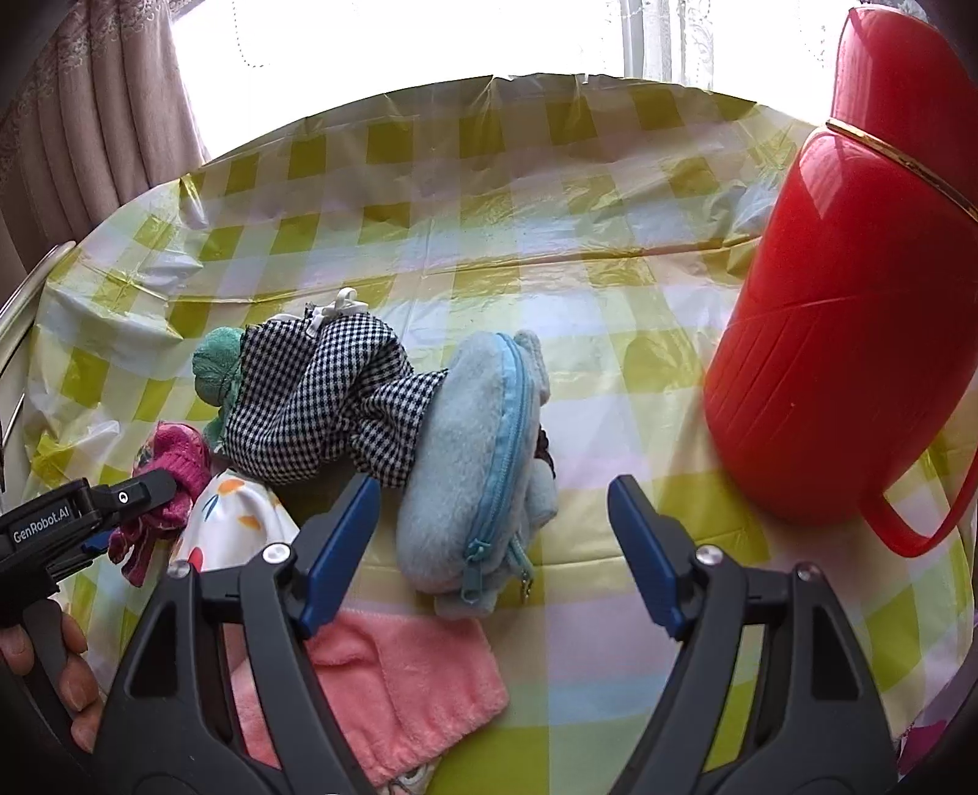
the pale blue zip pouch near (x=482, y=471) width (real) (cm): 5.6
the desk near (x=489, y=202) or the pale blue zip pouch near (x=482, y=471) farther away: desk
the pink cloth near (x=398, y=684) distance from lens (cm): 10.4
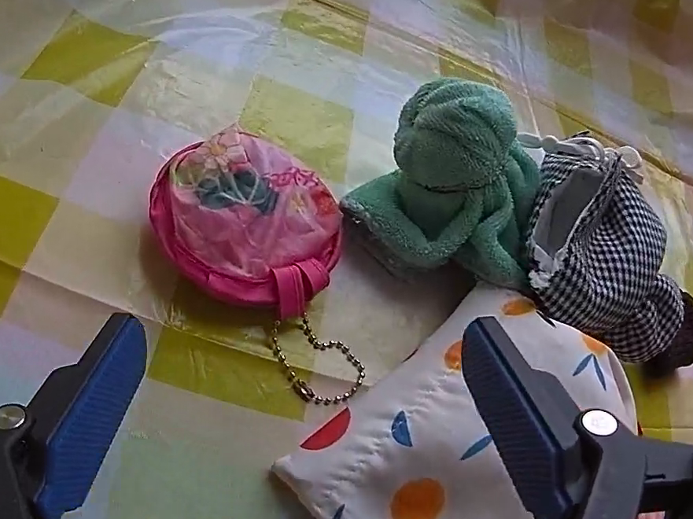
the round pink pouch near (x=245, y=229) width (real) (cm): 7.5
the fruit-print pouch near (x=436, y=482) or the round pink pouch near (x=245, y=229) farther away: round pink pouch
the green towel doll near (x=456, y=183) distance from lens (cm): 18.9
